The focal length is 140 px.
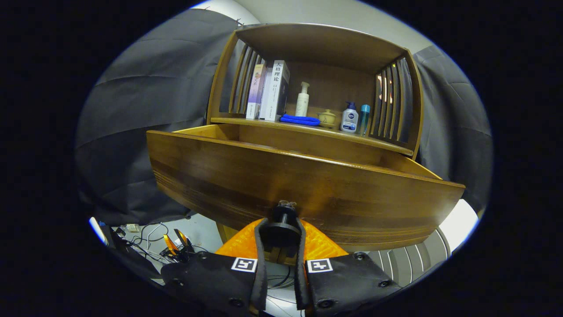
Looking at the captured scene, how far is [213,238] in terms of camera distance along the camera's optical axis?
72.0 cm

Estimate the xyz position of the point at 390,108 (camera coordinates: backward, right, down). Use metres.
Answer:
(-0.371, 0.375, -0.228)

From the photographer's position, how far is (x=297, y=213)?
141mm

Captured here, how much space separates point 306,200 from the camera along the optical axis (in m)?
0.134

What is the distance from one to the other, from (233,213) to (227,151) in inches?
3.56

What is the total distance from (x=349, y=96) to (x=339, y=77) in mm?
115

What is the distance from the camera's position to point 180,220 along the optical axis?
0.811m

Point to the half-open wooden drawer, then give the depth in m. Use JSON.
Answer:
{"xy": [303, 180], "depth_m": 0.127}

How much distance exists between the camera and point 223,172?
0.145 m

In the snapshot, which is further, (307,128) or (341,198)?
(307,128)

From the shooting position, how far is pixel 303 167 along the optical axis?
0.401 feet

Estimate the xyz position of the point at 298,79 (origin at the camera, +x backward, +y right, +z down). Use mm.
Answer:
(-548, 64, -448)

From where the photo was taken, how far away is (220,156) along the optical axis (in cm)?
13.8

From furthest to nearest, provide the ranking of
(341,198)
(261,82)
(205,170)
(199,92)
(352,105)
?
(199,92) > (352,105) > (261,82) > (205,170) > (341,198)

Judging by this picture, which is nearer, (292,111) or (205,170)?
(205,170)

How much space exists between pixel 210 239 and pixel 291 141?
0.841 m

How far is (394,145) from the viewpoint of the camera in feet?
0.872

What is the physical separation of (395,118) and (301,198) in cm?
45.0

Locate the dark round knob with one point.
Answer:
(283, 220)
